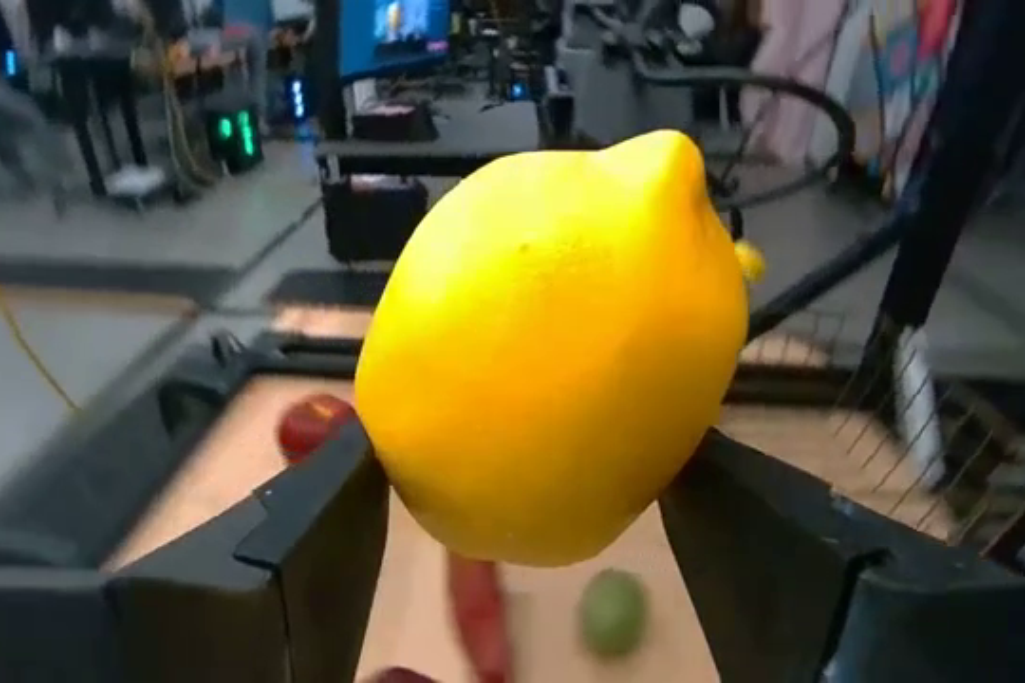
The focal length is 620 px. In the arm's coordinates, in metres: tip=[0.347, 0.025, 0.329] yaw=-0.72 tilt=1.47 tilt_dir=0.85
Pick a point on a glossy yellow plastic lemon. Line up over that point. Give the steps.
Glossy yellow plastic lemon: at (557, 340)
Going straight down, the gripper lands at: (522, 454)
Gap right in the image ≈ 0.002 m
Gap up in the image ≈ -0.020 m, after correcting for the viewing angle (in raw pixels, the point is above the landing spot)
Image right, in the arm's axes = (cos(yaw), sin(yaw)) = (cos(-0.72), sin(-0.72)) = (0.752, -0.659)
Image up, in the arm's axes = (-sin(yaw), cos(yaw)) = (0.659, 0.752)
Move = gap right × image right + gap up × image up = 0.002 × (0.752, -0.659) + (-0.020) × (0.659, 0.752) = (-0.012, -0.016) m
Goal = tip + move = (0.347, 0.025) + (-0.012, -0.016) = (0.335, 0.009) m
Distance to move = √((-0.012)² + (-0.016)²) = 0.02000 m
Lined up to begin with (within 0.02 m)? 0.02000 ≥ 0.02, so no
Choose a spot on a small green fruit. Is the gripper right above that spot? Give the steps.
Small green fruit: at (615, 596)
Going straight down, the gripper lands at: (522, 454)
Gap right in the image ≈ 0.102 m
Gap up in the image ≈ 0.226 m, after correcting for the viewing angle (in raw pixels, the point is below the landing spot)
Image right, in the arm's axes = (cos(yaw), sin(yaw)) = (cos(-0.72), sin(-0.72)) = (0.752, -0.659)
Image up, in the arm's axes = (-sin(yaw), cos(yaw)) = (0.659, 0.752)
Move = gap right × image right + gap up × image up = 0.102 × (0.752, -0.659) + 0.226 × (0.659, 0.752) = (0.226, 0.103) m
Goal = tip + move = (0.347, 0.025) + (0.226, 0.103) = (0.573, 0.128) m
Distance to move = √(0.226² + 0.103²) = 0.248 m
Lined up (within 0.02 m)? 0.248 ≥ 0.02, so no
